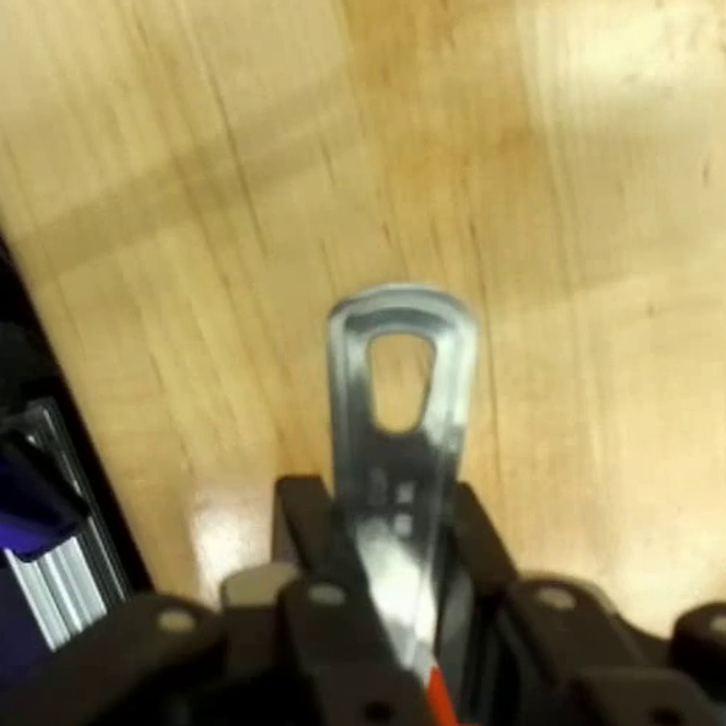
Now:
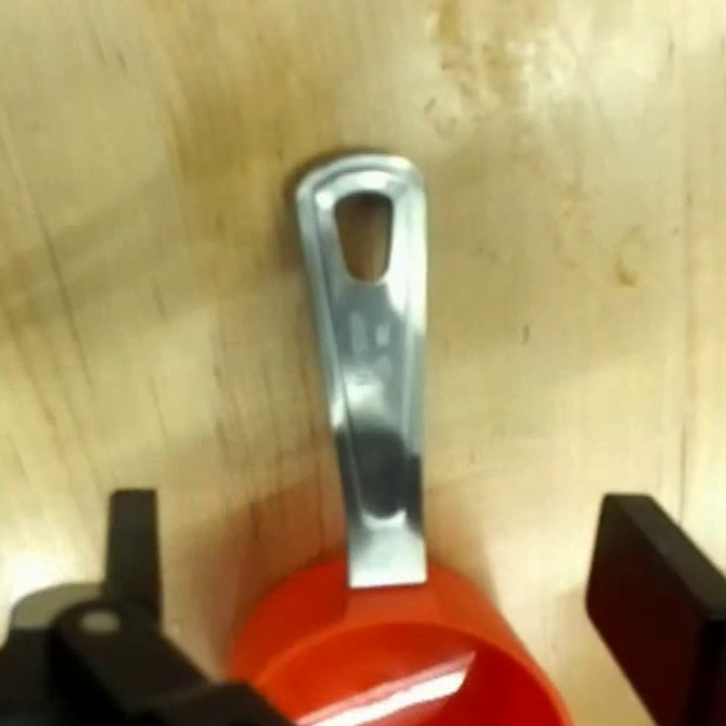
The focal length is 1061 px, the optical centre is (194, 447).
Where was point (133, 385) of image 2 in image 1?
[305, 248]
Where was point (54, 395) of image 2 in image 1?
[229, 262]
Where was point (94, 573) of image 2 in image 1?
[271, 440]
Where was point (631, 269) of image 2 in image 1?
out of view
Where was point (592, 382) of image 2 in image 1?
out of view
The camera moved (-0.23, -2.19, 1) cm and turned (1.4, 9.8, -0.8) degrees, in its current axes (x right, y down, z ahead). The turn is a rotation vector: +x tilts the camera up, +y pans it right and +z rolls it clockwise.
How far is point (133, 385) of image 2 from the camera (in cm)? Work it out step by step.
In image 1: (305, 248)
Lens distortion: small
Corrected for the turn = (305, 248) rotated by (-1.4, -9.8, 0.8) degrees = (125, 276)
Disparity in y = 276 - 385 = -109 px
Pixels from centre = 276 - 447 = -171 px
Depth = (focal length × move down - pixels from centre × move ahead) / disparity = (1061 × (-2.19) - (-171) × 1) / (-109) = (-2323.59 - (-171)) / (-109) = -2152.59 / (-109) = 19.7 cm
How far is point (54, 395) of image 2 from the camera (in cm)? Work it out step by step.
In image 1: (229, 262)
Lens distortion: small
Corrected for the turn = (229, 262) rotated by (-1.4, -9.8, 0.8) degrees = (49, 286)
Disparity in y = 286 - 395 = -109 px
Pixels from centre = 286 - 447 = -161 px
Depth = (focal length × move down - pixels from centre × move ahead) / disparity = (1061 × (-2.19) - (-161) × 1) / (-109) = (-2323.59 - (-161)) / (-109) = -2162.59 / (-109) = 19.8 cm
